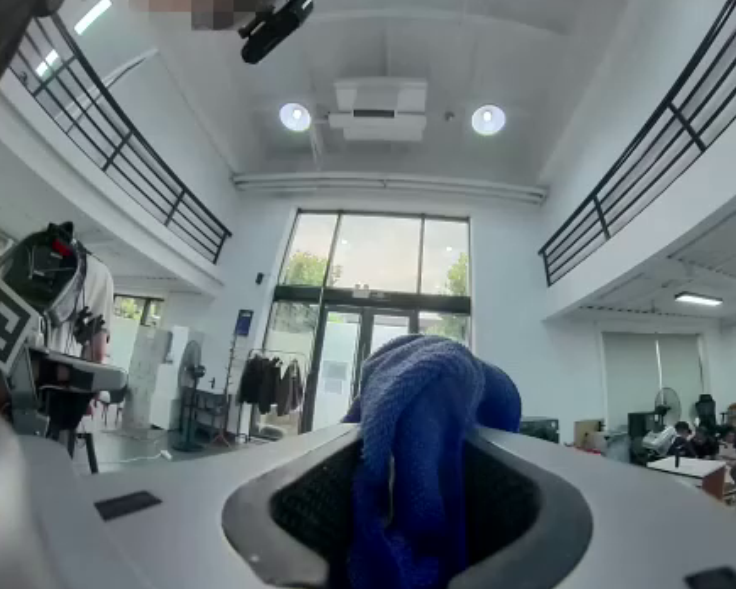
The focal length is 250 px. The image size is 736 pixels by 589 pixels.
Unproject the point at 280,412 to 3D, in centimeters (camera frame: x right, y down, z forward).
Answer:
(-125.3, 161.0, 334.1)

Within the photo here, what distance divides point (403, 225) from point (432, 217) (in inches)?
24.11

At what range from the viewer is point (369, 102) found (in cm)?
329.0

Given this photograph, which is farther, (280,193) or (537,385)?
(280,193)

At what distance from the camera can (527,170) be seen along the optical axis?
14.129ft

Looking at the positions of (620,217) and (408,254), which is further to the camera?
(408,254)

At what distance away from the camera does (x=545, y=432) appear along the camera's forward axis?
241.0 cm

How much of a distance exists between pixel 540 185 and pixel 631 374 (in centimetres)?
399.5

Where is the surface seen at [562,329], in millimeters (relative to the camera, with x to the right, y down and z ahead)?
(3238, 582, 3506)

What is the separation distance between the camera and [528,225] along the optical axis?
13.914ft

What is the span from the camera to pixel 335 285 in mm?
4617

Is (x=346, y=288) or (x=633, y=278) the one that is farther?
(x=346, y=288)

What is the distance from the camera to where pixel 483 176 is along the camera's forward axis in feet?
14.78

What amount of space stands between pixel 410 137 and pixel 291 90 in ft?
7.84

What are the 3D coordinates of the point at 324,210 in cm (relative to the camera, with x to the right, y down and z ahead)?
(-94.1, -174.3, 525.8)

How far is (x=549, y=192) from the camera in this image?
12.624ft

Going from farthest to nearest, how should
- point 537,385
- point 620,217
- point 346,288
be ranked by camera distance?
point 346,288
point 537,385
point 620,217

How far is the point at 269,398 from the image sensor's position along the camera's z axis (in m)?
3.53

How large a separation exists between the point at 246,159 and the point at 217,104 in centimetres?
133.1

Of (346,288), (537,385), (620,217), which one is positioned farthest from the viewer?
(346,288)

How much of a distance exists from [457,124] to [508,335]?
3936mm

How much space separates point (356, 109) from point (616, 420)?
644.1 centimetres

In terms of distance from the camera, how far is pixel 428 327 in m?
4.13
